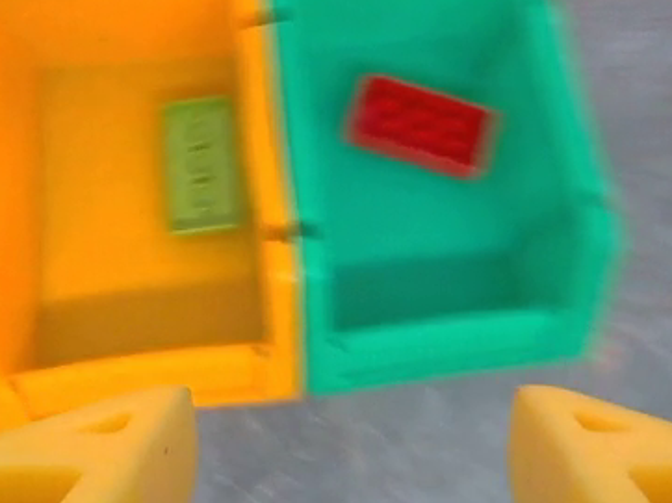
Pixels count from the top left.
Q1. Suppose the picture is shown in a mirror. Does the green bin located at (461, 342) then appear on the right?
A1. No

Q2. Would pulling the lime brick located at (197, 166) to the right bring it closer to the centre of the photo?
A2. Yes

Q3. If the robot visits the red brick located at (420, 123) first and then the lime brick located at (197, 166), which way does it travel between them, left or right?
A3. Left

